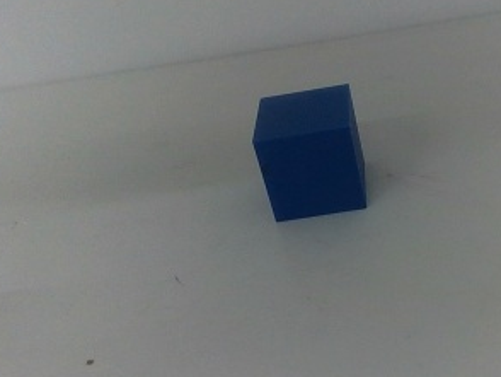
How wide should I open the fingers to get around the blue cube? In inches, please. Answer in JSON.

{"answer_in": 2.1}

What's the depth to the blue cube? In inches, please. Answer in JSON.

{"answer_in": 15.7}

